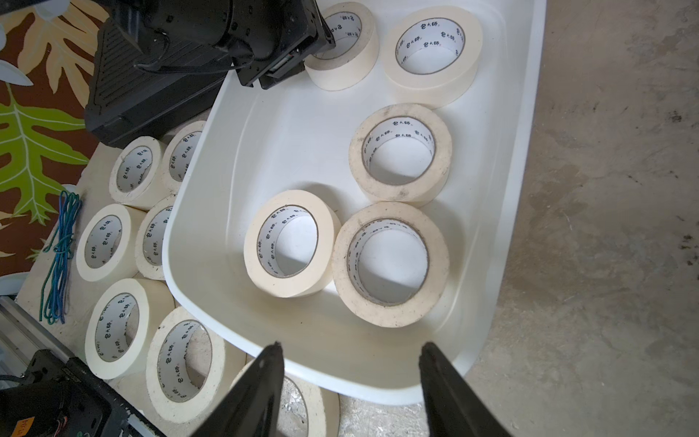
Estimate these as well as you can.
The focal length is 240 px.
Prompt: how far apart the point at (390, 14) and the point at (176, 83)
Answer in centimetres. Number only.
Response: 34.5

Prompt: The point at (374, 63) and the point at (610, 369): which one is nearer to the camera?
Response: point at (610, 369)

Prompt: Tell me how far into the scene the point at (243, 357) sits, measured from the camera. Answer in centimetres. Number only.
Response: 28.8

